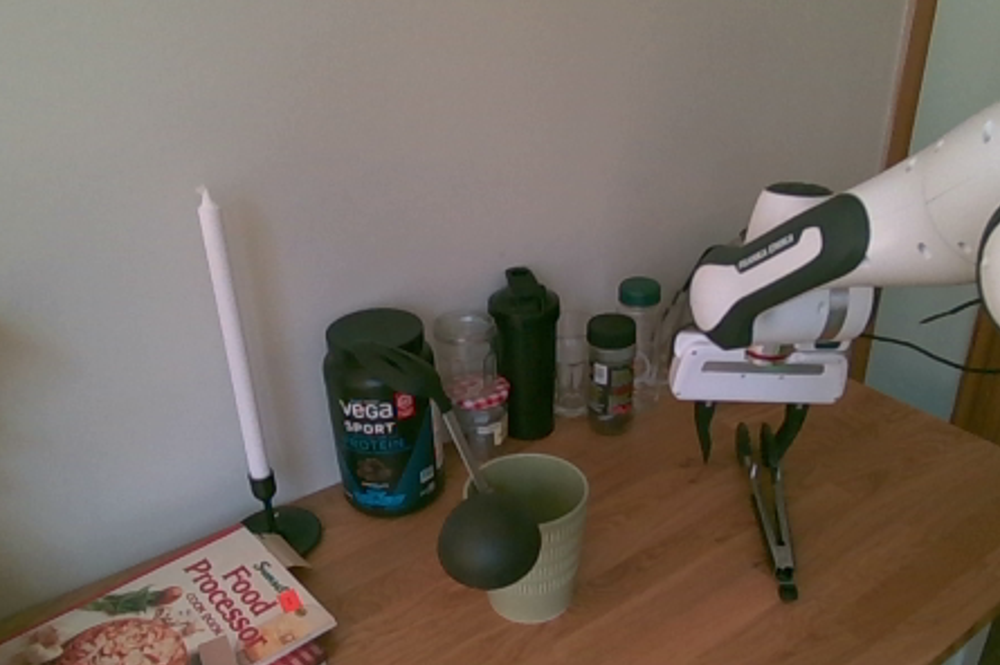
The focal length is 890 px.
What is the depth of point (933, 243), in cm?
61.6
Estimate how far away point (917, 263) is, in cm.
63.7
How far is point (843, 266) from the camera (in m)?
0.669
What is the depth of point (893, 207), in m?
0.636
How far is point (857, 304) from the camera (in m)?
0.826
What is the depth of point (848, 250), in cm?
65.8
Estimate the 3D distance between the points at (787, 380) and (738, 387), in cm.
5.6
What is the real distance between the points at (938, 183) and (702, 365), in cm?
42.8
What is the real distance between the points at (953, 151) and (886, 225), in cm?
7.6
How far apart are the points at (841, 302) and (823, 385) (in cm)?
20.6
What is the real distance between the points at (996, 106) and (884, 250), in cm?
12.3
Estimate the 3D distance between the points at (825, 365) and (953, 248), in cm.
40.7
